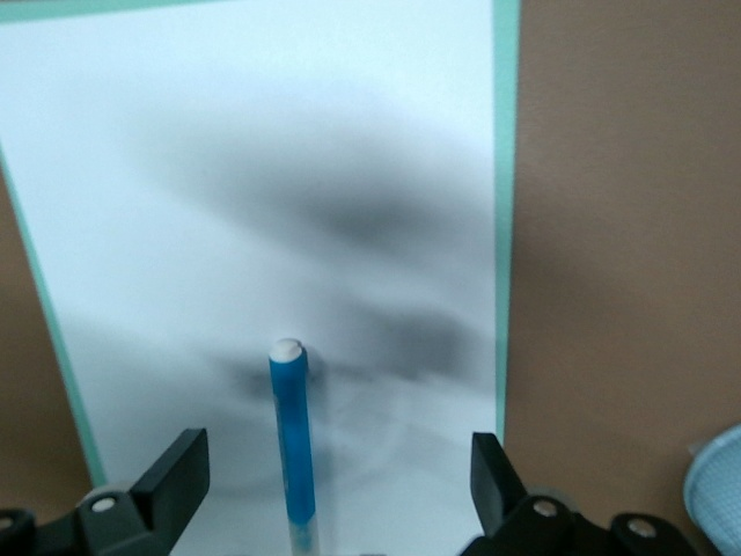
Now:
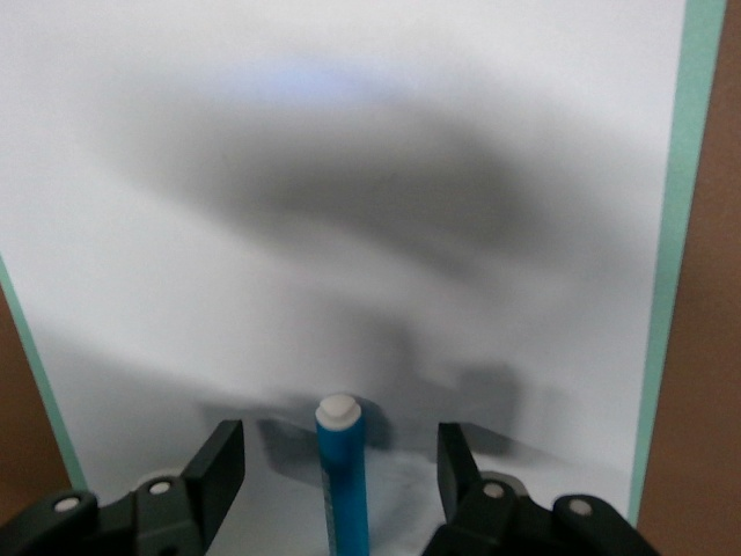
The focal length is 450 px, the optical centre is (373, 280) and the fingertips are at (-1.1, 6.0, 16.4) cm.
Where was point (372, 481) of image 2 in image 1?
[314, 409]
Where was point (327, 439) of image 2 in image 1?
[275, 379]
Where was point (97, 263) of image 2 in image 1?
[108, 248]
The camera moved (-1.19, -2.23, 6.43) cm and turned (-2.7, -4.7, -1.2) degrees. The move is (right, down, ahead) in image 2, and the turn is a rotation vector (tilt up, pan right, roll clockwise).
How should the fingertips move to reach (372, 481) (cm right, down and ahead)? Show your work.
Same point in image 1: (314, 409)
Lens distortion: small
With the camera's turn undone = (314, 409) rotated by (2.7, 4.7, 1.2) degrees = (349, 385)
Shift in y = 385 - 481 = -96 px
Pixels from centre = 385 - 280 = 105 px
Depth = (focal length · move down - pixels from centre · move ahead) / shift = (450 · (-2.23) - 105 · 6.43) / (-96) = (-1003.5 - 675.15) / (-96) = -1678.65 / (-96) = 17.5 cm
Right of the camera = (x - centre x) · depth / focal length = (372 - 373) · 17.5 / 450 = 0.0 cm
Down from the camera = (y - centre y) · depth / focal length = (481 - 280) · 17.5 / 450 = 7.8 cm
From the fingertips = (right, down, depth) - fingertips = (0.0, 7.8, 17.5) - (-1.1, 6.0, 16.4) = (1.1, 1.8, 1.1) cm
If I closed now, would that point be between the fingertips? no
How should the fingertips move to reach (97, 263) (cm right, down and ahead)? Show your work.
Same point in image 1: (108, 248)
Lens distortion: small
With the camera's turn undone = (108, 248) rotated by (2.7, 4.7, 1.2) degrees = (155, 223)
Shift in x = 155 - 97 = 58 px
Pixels from centre = 155 - 373 = -218 px
Depth = (focal length · move right - pixels from centre · move ahead) / shift = (450 · (-1.19) - (-218) · 6.43) / 58 = (-535.5 - (-1401.74)) / 58 = 866.24 / 58 = 14.9 cm
Right of the camera = (x - centre x) · depth / focal length = (97 - 373) · 14.9 / 450 = -9.1 cm
Down from the camera = (y - centre y) · depth / focal length = (263 - 280) · 14.9 / 450 = -0.6 cm
From the fingertips = (right, down, depth) - fingertips = (-9.1, -0.6, 14.9) - (-1.1, 6.0, 16.4) = (-8.0, -6.6, -1.5) cm
If I closed now, would that point be between the fingertips? no
